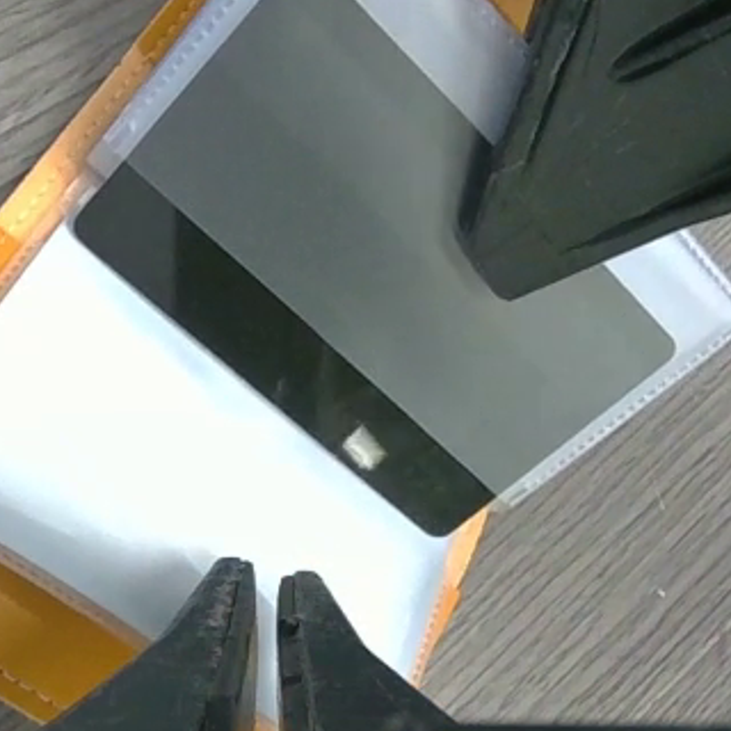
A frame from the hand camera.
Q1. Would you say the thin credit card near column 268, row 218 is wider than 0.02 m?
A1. Yes.

